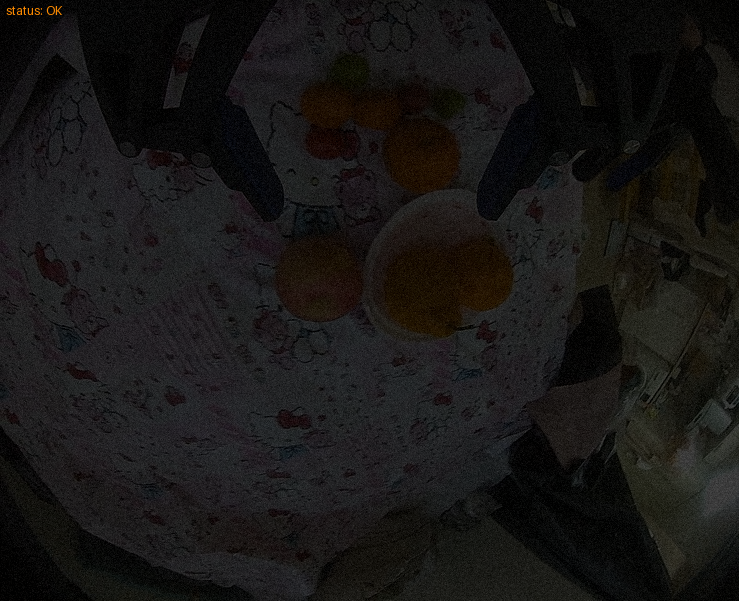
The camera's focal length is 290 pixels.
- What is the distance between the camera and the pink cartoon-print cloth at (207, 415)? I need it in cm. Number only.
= 29.5
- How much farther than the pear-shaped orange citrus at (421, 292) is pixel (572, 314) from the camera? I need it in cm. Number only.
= 26.6
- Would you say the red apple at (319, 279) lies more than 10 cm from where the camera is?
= yes
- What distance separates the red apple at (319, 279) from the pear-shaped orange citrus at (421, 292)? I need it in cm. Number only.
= 9.9
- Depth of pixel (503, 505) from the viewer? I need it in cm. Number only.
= 95.7
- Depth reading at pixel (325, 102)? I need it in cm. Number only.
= 18.5
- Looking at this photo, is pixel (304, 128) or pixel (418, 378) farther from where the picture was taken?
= pixel (418, 378)
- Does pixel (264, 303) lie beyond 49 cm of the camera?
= no
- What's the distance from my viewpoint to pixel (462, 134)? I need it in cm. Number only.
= 27.3
